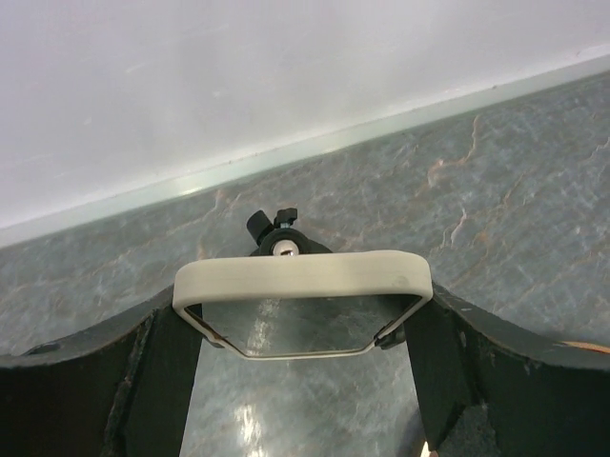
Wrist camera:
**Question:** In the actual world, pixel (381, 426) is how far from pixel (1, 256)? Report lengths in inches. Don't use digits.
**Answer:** Sixteen inches

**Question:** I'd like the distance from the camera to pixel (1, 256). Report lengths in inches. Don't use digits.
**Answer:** Fifteen inches

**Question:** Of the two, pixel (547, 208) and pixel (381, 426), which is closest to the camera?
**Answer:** Pixel (381, 426)

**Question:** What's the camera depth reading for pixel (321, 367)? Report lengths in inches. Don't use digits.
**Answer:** Fourteen inches

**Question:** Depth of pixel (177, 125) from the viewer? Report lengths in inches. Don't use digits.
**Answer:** Thirteen inches

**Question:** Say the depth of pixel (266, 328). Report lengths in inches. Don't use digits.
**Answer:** Five inches

